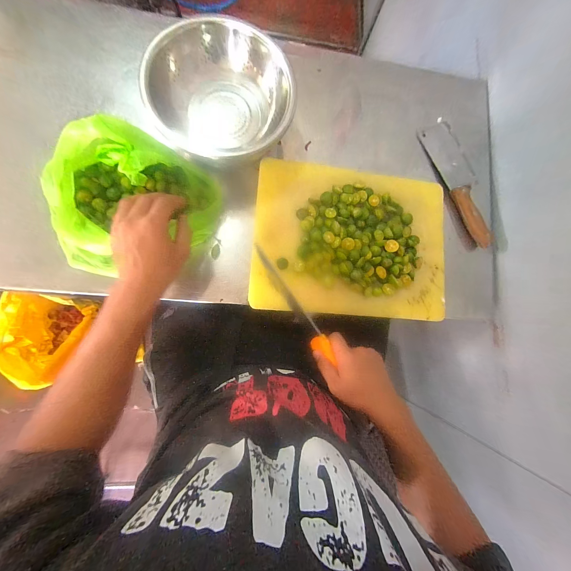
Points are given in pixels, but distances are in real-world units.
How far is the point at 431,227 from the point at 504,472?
529 mm

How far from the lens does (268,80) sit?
42.2 cm

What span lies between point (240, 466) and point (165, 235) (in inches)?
10.99

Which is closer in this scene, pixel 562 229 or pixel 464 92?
pixel 562 229

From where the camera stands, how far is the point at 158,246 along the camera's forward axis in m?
0.317

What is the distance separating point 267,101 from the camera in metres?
0.443

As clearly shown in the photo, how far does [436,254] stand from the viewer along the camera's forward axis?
1.638 feet

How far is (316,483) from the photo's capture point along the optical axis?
8.82 inches

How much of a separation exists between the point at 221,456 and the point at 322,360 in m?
0.202

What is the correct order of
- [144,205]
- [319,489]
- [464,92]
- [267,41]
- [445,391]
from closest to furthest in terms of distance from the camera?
[319,489] < [144,205] < [267,41] < [464,92] < [445,391]

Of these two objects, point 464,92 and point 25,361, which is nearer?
point 464,92

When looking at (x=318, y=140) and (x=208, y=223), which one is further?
(x=318, y=140)

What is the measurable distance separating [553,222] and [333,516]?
1.891 feet

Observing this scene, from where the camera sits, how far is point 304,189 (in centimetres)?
48.5

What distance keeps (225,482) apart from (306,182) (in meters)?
0.476

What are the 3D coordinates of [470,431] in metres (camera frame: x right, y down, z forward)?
(0.475, 0.374, 0.623)

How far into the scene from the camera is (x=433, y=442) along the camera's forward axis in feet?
2.129

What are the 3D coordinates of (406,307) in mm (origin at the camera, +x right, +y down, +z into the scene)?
(241, 44, 485)

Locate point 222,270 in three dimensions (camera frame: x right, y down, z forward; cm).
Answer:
(-12.3, -2.9, 47.2)

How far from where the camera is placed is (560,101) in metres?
0.456

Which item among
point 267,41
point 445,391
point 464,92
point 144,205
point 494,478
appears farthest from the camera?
point 445,391

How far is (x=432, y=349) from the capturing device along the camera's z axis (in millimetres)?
741

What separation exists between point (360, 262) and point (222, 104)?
39.7 cm
